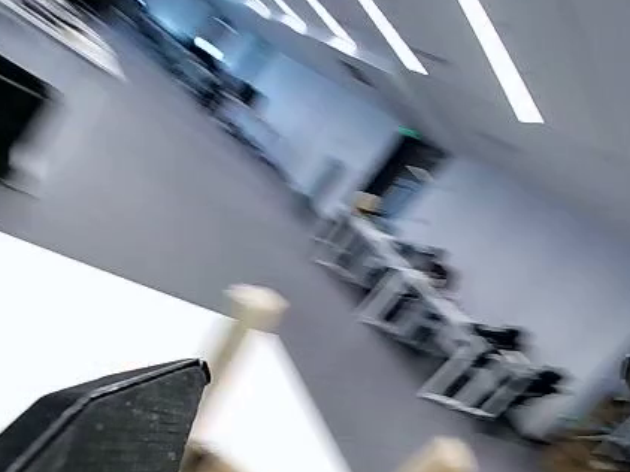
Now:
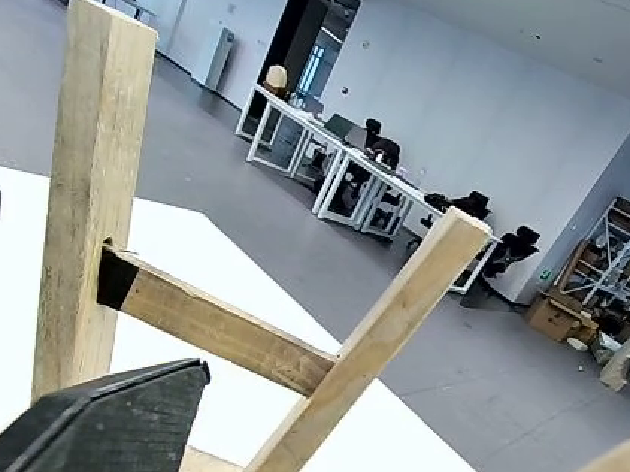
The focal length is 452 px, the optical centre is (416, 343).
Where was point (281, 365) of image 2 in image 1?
out of view
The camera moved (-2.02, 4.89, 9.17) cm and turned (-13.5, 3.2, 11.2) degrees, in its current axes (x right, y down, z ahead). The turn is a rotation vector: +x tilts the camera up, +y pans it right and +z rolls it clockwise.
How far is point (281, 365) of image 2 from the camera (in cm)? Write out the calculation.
In image 1: out of view, so can't triangulate
Depth: about 19.5 cm
